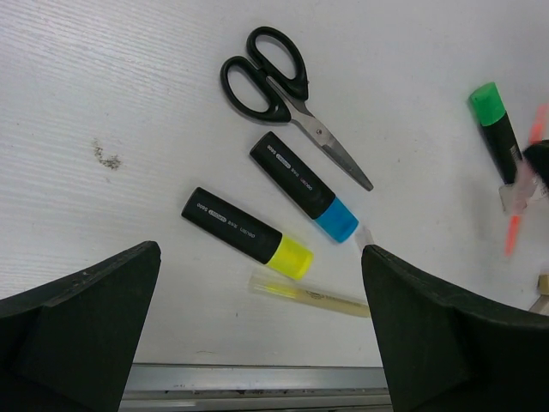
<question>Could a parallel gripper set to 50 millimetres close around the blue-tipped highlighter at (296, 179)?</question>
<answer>yep</answer>
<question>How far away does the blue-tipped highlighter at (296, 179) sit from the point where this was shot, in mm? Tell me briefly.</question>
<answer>The blue-tipped highlighter at (296, 179) lies at roughly 253 millimetres from the camera.</answer>
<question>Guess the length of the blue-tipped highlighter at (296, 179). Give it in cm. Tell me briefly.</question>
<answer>The longest measurement of the blue-tipped highlighter at (296, 179) is around 10.5 centimetres.</answer>
